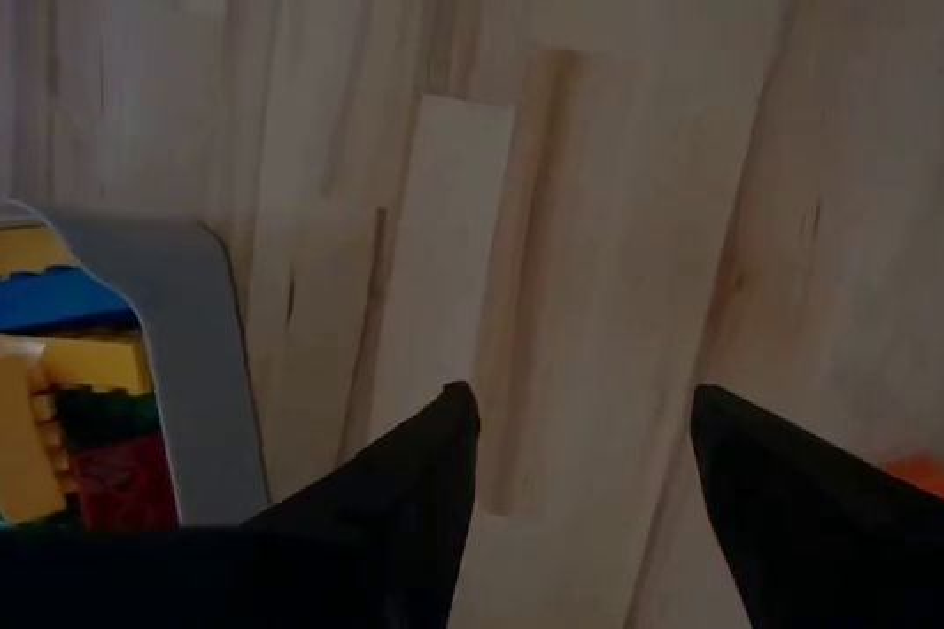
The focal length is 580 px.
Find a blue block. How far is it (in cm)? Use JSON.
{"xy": [54, 300], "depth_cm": 21.9}
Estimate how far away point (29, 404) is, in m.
0.22
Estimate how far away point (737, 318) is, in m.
0.23
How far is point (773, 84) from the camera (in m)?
0.21
